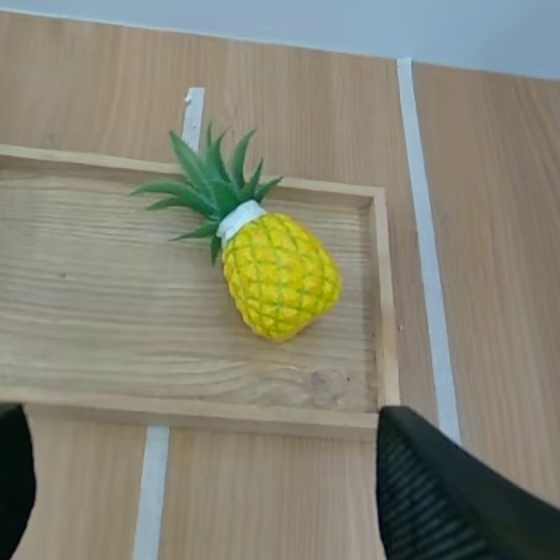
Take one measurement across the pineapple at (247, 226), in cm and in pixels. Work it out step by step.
Real size ≈ 12.8 cm
Edge pixels: (171, 140), (323, 313)
Size in the image = √((323 − 171)² + (313 − 140)²) = 230 px
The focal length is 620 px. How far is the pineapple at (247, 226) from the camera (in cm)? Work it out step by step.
Depth = focal length × real size ÷ size in the image = 620 × 12.8 ÷ 230 = 34.5 cm
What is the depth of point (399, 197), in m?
0.43
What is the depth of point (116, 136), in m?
0.43
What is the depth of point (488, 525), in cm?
7.1
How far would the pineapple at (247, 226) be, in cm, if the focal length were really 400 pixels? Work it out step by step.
Depth = focal length × real size ÷ size in the image = 400 × 12.8 ÷ 230 = 22.3 cm
